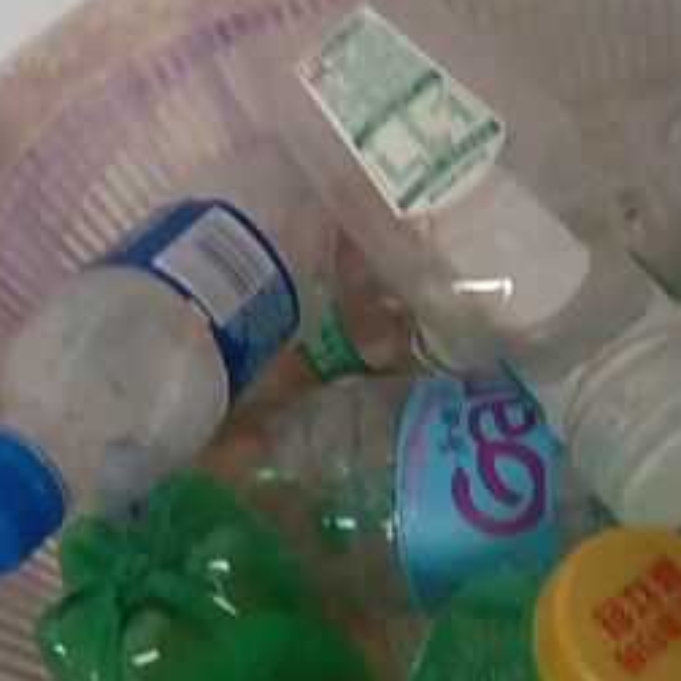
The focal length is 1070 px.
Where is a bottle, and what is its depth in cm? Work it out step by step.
Position in the image: (120, 379)
Endpoints: (58, 292), (198, 446)
Size in pixels = sqrt((198 - 58)**2 + (446 - 292)**2) = 208 px
Real size ~ 5.2 cm
Distance from the camera = focal length * real size / size in pixels = 1070 * 5.2 / 208 = 26.8 cm
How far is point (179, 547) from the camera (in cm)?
25.2
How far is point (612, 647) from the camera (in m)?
0.152
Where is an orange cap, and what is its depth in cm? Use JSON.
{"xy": [647, 631], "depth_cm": 15.4}
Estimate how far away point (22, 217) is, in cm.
30.8
